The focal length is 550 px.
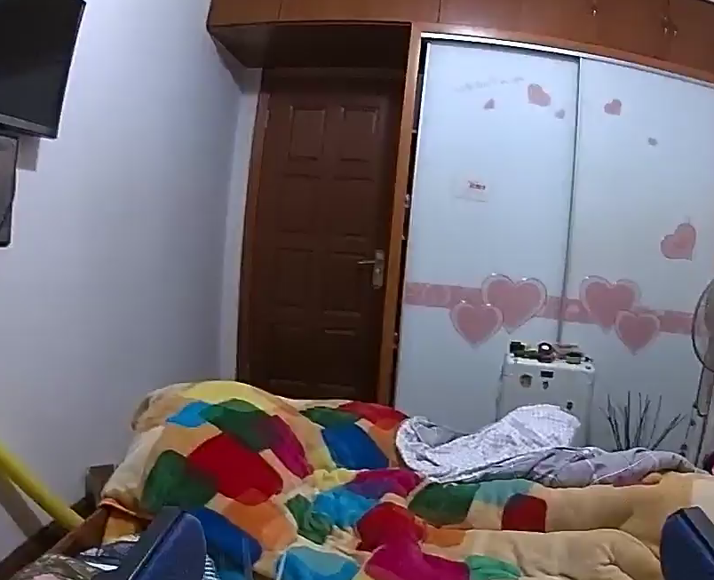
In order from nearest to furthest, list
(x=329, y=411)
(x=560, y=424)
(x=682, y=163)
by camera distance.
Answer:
(x=560, y=424), (x=329, y=411), (x=682, y=163)

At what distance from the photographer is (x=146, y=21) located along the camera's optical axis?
186.5 centimetres

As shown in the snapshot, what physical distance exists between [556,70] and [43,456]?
2.494 m

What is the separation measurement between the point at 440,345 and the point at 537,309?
452 millimetres

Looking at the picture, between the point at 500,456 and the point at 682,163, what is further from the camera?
the point at 682,163

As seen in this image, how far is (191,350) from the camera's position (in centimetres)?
268.4

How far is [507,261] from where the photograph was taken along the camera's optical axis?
2.273 m

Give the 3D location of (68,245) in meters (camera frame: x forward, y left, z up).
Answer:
(1.625, 0.954, 0.169)

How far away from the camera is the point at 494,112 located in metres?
2.256

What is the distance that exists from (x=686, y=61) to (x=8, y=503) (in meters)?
3.145

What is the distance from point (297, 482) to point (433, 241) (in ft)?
5.007

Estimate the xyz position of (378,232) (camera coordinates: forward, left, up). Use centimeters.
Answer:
(294.0, -11.4, 31.1)

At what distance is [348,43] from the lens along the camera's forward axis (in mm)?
2553

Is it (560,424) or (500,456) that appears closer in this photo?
(500,456)

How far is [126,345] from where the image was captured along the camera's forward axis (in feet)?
6.706

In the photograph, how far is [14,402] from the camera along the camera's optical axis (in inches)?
53.37

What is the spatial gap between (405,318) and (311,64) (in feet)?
5.151

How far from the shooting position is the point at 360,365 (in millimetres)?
2978

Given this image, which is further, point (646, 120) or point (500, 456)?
point (646, 120)

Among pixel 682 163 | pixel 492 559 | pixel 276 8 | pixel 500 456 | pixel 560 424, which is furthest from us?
pixel 276 8

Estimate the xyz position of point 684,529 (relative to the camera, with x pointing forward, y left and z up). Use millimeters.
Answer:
(88, -66, -48)

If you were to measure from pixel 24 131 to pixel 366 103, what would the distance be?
202.7cm

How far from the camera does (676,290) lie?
2.137m
